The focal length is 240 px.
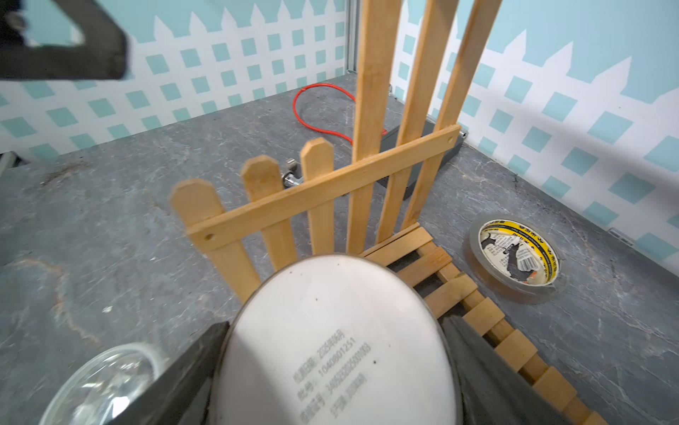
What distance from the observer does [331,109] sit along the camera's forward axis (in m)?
0.516

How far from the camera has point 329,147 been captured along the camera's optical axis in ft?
0.495

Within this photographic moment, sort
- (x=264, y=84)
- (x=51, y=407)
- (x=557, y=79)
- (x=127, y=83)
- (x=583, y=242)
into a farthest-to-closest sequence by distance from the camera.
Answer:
1. (x=264, y=84)
2. (x=127, y=83)
3. (x=557, y=79)
4. (x=583, y=242)
5. (x=51, y=407)

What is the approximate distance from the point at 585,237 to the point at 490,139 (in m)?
0.205

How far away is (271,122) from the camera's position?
19.15 inches

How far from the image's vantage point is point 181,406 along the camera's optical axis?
0.216ft

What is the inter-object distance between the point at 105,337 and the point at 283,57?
1.904 feet

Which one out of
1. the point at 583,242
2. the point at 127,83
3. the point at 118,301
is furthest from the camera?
the point at 127,83

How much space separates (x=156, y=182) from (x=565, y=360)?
0.546 meters

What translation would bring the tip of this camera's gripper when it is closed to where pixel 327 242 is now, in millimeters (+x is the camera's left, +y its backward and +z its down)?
(7, -120, -20)

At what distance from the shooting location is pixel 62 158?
41.1 centimetres

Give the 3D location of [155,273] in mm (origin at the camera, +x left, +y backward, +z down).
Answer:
(208, -276, 73)

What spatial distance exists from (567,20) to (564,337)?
14.00 inches

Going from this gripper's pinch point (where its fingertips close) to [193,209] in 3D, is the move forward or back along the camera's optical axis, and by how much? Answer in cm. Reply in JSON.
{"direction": "forward", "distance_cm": 3.5}

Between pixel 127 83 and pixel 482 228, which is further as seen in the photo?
pixel 127 83

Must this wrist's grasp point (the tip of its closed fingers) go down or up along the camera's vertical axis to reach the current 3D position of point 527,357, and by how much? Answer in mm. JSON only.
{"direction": "down", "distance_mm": 73}

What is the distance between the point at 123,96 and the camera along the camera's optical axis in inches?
18.10

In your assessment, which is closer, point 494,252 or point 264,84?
point 494,252

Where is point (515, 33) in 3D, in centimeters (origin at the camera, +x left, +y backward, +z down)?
(-26.9, -35.2, -23.9)

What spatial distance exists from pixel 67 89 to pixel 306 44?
1.544ft

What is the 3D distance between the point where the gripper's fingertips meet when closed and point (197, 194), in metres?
0.098

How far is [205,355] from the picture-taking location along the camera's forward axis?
0.075 m

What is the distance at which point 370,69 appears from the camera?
130 mm

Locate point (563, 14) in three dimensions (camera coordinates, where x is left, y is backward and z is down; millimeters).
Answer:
(-295, -304, -228)

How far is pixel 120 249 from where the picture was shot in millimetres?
296

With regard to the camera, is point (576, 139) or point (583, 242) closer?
point (583, 242)

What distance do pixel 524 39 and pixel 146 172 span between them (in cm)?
61.2
